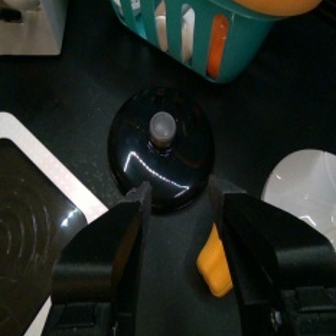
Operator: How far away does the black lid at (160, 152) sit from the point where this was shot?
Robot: 23.2 cm
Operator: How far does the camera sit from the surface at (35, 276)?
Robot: 18.0 cm
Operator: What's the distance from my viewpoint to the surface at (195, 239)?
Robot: 21.8 cm
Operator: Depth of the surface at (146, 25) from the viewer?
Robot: 26.6 cm
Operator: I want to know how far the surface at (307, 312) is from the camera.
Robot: 6.7 cm
